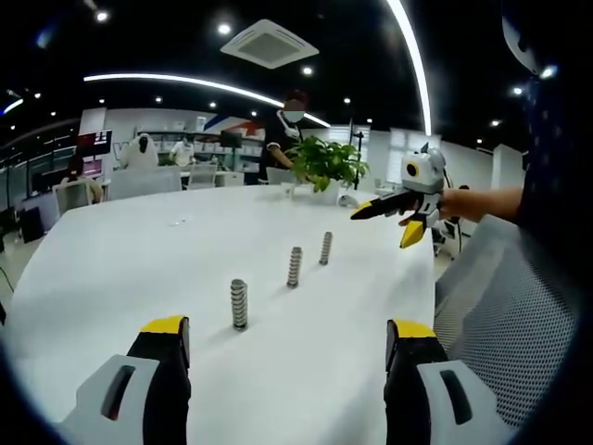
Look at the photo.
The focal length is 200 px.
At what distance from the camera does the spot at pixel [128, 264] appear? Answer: Maybe 9.5 inches.
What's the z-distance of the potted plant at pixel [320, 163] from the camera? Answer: I'd say 32.5 inches.
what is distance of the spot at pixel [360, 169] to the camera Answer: 34.7 inches or so.
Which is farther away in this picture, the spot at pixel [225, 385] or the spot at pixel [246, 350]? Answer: My answer is the spot at pixel [246, 350].
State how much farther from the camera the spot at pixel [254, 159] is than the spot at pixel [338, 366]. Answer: By about 177.4 inches.
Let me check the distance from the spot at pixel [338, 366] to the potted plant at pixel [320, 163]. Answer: approx 31.6 inches
